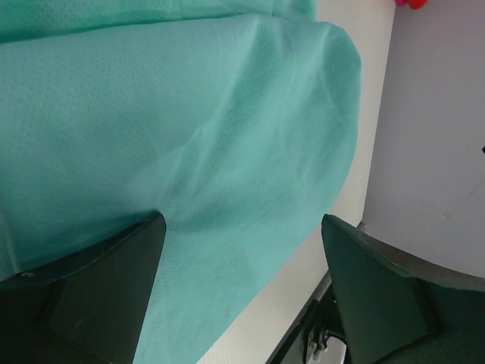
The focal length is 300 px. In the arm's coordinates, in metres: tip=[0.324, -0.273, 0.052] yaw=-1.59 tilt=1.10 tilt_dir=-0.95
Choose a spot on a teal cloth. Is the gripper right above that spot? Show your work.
Teal cloth: pixel (216, 124)
Going straight down, the gripper lands at: (195, 208)
Offset right in the picture: about 0.017 m
Offset up in the picture: about 0.044 m
Picture right, in the arm's axes = (cos(yaw), sin(yaw)) = (cos(-1.59), sin(-1.59)) = (-0.019, -1.000)
Picture up, in the arm's axes = (-sin(yaw), cos(yaw)) = (1.000, -0.019)
Move = offset right * picture right + offset up * picture up = 0.017 * (-0.019, -1.000) + 0.044 * (1.000, -0.019) = (0.044, -0.018) m
Goal = tip + move = (0.324, -0.273) + (0.044, -0.018) = (0.368, -0.291) m
Length of the move = sqrt(0.044^2 + (-0.018)^2) = 0.048 m
Lined up (within 0.02 m)? 0.048 >= 0.02, so no
